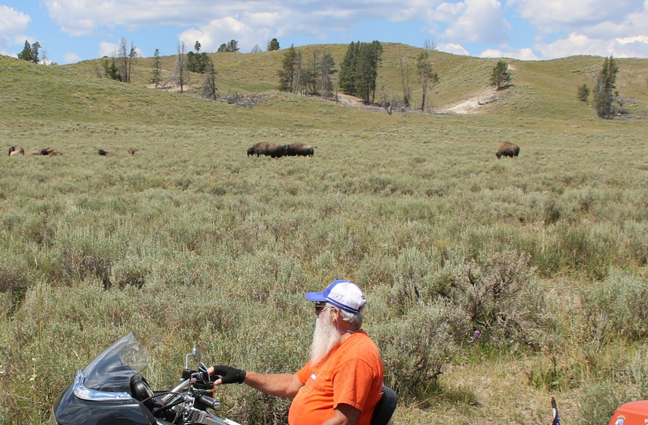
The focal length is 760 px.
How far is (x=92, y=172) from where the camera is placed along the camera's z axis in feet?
80.4

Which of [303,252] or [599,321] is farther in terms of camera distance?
[303,252]

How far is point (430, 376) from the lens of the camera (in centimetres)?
662

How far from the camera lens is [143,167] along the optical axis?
91.3 feet

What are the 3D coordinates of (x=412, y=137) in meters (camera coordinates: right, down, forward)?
(6.79, -5.69, 58.24)

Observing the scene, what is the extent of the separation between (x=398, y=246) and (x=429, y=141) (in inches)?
1649

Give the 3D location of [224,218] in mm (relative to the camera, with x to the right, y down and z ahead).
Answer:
(-1848, 128, 14345)

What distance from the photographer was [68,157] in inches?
1277

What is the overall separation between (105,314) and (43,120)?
6827 centimetres

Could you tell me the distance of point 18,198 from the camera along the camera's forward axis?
58.1 feet

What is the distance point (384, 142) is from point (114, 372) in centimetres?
4687

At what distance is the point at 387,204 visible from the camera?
1656 centimetres

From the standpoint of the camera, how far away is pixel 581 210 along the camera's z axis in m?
16.8

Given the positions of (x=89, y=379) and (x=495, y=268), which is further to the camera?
(x=495, y=268)

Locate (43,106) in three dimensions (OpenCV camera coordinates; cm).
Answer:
(-2777, -1038, 7761)

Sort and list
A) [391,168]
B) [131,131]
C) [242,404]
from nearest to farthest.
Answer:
[242,404]
[391,168]
[131,131]

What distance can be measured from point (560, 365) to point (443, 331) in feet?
3.92

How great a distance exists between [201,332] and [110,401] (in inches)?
142

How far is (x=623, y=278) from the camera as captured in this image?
339 inches

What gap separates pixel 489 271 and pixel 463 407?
2797mm

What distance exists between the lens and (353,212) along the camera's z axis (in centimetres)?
1565

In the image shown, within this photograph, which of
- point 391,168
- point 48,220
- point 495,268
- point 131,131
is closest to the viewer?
point 495,268
